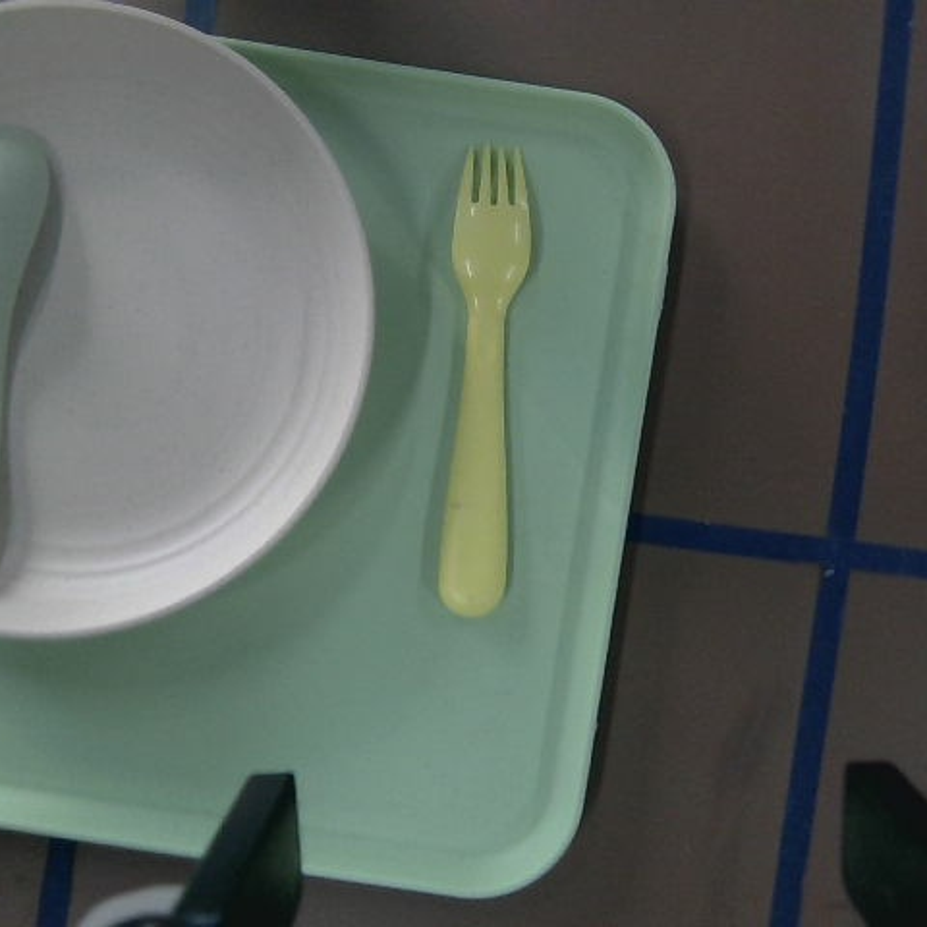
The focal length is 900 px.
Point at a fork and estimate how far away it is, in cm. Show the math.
Location: (479, 377)
Edge pixels: (478, 617), (497, 148)
Apparent span = sqrt((497 - 478)^2 + (617 - 148)^2) = 469 px
True span ≈ 15.5 cm
Distance from the camera = focal length * true span / apparent span = 900 * 15.5 / 469 = 29.7 cm
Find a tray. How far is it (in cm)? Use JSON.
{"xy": [360, 734], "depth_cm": 29.3}
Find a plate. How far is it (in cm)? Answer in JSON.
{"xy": [167, 387], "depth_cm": 29.1}
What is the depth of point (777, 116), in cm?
30.3
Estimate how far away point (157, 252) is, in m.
0.291
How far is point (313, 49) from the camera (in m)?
0.304
